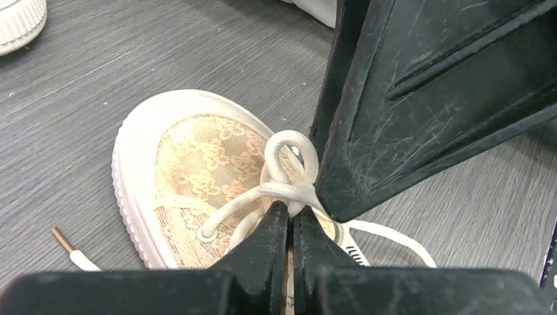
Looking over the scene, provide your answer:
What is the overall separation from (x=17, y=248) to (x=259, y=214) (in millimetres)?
125

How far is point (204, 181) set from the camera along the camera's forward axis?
7.59 inches

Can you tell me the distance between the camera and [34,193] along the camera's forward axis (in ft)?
0.675

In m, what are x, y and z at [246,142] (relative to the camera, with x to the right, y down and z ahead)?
(-0.017, -0.008, 0.200)

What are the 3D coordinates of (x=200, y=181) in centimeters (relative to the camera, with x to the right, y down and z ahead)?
(-4.0, 1.2, 19.2)

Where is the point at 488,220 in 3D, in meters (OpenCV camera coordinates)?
(0.158, 0.047, 0.267)

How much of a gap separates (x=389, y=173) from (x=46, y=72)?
9.79 inches

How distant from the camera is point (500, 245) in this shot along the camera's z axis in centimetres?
25.6

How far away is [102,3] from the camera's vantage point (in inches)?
11.85

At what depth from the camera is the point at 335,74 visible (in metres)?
0.155

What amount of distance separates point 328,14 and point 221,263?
0.970ft

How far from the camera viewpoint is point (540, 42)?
0.090 meters

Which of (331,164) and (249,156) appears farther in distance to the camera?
(249,156)

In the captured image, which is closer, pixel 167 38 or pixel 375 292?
pixel 375 292

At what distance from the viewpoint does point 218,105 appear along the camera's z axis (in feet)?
0.664

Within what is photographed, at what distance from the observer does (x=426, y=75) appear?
0.090 m

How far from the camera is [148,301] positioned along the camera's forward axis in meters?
0.032

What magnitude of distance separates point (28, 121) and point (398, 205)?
0.797ft

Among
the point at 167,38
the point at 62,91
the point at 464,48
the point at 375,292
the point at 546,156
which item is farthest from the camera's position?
the point at 546,156

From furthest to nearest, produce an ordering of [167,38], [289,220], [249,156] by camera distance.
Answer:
[167,38] → [249,156] → [289,220]

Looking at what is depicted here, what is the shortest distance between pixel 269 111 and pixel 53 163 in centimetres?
14.2

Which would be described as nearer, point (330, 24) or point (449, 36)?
point (449, 36)

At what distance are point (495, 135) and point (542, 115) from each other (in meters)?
0.011
